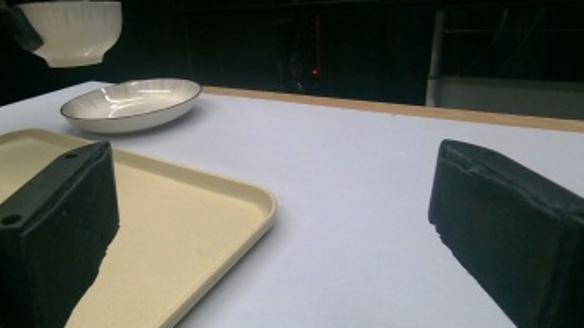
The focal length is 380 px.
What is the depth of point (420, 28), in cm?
160.0
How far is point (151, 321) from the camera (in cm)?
18.7
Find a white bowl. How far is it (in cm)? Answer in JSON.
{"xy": [127, 106], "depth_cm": 54.9}
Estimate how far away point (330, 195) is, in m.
0.285
